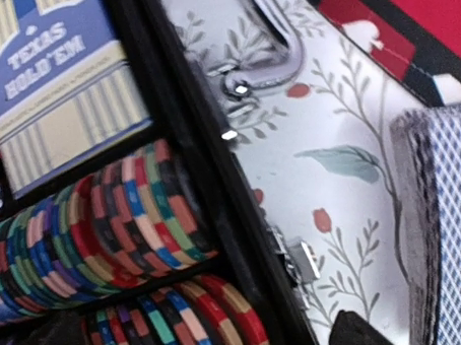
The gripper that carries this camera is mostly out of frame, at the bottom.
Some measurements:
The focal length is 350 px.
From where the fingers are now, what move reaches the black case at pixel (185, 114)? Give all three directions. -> Left by 0.006 m, up by 0.057 m, forward by 0.029 m.
